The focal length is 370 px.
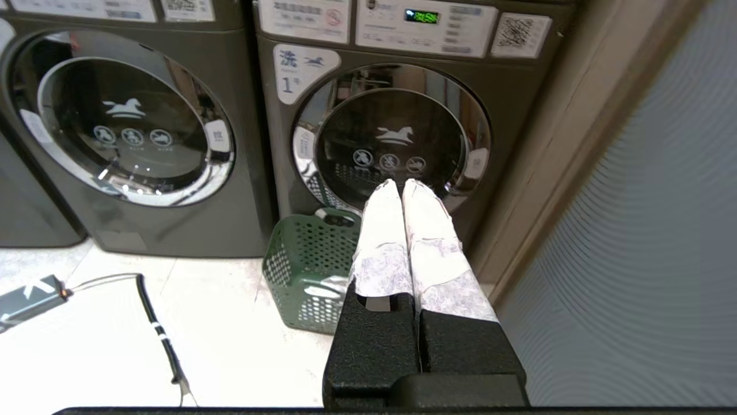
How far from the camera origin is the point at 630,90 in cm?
48.4

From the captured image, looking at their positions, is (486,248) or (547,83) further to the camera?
(486,248)

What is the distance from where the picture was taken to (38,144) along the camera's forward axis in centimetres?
102.7

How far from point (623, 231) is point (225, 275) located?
1.253 meters

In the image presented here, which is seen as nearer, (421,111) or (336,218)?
(421,111)

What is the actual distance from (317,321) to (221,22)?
876mm

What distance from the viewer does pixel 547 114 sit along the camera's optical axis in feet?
3.152

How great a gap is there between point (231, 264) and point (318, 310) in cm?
46.4

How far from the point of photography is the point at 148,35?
814 millimetres

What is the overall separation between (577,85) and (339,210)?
712mm

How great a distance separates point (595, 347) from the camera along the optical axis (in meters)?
0.578

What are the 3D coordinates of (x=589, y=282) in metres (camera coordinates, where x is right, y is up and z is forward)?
(0.348, -0.118, 0.585)

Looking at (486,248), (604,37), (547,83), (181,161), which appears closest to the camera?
(604,37)

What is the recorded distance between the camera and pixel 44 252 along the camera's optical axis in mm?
1367

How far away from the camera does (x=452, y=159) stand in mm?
1025

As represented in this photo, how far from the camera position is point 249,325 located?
125.7cm

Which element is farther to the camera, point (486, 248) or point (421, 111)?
point (486, 248)

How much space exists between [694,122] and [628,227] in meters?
0.157

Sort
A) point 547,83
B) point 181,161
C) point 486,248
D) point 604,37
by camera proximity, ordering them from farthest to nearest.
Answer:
point 486,248 → point 181,161 → point 547,83 → point 604,37

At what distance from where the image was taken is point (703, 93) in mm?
407

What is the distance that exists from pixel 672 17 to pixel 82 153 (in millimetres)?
1324

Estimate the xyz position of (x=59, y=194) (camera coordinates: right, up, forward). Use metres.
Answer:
(-1.047, 0.044, 1.250)

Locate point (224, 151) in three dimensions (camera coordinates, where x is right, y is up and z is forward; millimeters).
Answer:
(-409, 159, 1056)
